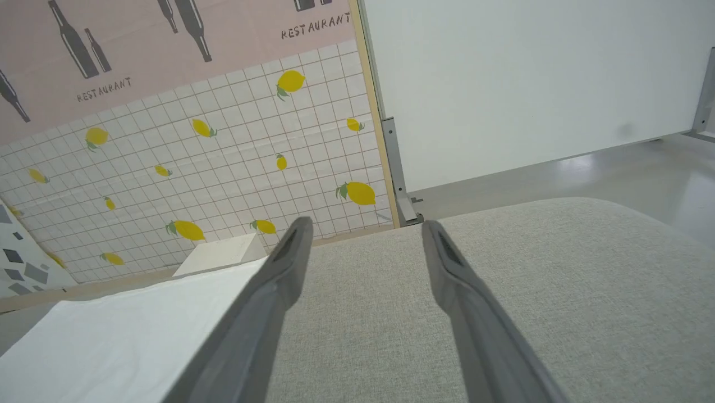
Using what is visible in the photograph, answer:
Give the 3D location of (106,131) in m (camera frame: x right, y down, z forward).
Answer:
(-0.723, -0.203, 0.768)

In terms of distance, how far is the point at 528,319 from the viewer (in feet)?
0.709

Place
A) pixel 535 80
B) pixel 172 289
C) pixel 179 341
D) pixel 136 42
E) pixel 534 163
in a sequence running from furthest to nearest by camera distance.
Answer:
pixel 534 163 > pixel 535 80 > pixel 136 42 > pixel 172 289 > pixel 179 341

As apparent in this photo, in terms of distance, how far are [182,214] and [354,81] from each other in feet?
2.281

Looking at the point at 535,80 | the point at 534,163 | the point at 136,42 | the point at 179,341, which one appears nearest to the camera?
the point at 179,341

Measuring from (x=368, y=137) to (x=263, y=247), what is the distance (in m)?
0.525

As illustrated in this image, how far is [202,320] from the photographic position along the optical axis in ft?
0.996

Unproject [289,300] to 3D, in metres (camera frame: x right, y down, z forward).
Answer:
(-0.022, 0.032, 0.088)

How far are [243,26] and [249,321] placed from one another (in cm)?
78.7

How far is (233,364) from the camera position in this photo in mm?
62

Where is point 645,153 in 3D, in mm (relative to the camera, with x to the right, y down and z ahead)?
(1108, -184, 1022)

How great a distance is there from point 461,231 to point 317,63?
1.887 feet

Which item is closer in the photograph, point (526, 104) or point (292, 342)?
point (292, 342)

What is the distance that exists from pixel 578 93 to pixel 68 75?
154.0 cm

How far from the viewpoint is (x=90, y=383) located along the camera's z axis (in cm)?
25.4

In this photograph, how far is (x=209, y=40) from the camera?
672 mm

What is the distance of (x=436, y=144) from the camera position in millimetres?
989

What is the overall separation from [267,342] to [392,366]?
16.6cm

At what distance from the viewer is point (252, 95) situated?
0.733m

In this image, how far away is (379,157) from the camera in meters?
0.809

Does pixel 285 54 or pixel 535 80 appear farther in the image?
pixel 535 80

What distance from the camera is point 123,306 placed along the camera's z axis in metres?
0.356

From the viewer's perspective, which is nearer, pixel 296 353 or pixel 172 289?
pixel 296 353
